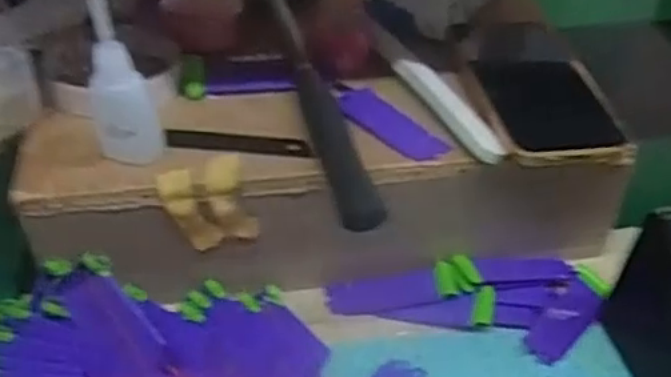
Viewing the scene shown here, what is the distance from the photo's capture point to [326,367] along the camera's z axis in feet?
1.440

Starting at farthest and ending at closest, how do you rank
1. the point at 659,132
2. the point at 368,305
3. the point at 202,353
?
the point at 659,132 → the point at 368,305 → the point at 202,353

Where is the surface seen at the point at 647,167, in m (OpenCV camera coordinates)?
(0.377, -0.026, 0.927)

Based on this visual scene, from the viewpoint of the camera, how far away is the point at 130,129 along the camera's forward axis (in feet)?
1.422

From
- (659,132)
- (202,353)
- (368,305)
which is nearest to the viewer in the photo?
(202,353)

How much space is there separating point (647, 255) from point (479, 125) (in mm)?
120

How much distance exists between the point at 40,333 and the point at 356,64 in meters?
0.251

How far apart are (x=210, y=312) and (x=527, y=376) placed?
186 millimetres

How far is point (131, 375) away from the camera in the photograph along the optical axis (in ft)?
1.355

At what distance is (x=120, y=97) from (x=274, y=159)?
88mm

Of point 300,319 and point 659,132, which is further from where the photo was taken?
point 659,132

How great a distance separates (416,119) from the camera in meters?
0.471

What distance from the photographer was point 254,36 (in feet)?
1.775

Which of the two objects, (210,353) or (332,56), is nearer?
(210,353)

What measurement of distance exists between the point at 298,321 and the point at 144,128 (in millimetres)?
139

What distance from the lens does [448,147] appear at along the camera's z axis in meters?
0.454

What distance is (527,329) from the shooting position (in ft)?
1.484

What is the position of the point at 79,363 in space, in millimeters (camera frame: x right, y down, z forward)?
(-133, 92, 414)

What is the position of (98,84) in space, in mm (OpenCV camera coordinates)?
(-120, -52, 422)

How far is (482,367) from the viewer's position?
43.7 centimetres

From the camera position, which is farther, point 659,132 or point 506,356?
point 659,132

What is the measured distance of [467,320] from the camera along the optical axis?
462mm

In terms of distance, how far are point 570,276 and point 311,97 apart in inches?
7.77
